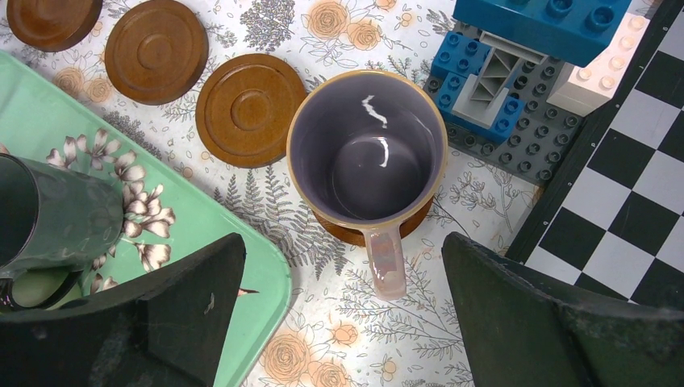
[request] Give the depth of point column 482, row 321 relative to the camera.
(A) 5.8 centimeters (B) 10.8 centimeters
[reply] (B)
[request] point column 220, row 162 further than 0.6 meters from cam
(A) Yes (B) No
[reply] (B)
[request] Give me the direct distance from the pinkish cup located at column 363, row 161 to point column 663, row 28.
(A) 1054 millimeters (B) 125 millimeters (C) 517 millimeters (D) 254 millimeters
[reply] (D)
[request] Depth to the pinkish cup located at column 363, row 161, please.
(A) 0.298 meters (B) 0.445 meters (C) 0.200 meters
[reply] (A)
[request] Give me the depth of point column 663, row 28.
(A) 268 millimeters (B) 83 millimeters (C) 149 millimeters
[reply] (A)
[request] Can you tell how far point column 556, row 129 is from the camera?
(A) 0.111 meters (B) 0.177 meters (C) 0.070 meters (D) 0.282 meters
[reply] (D)
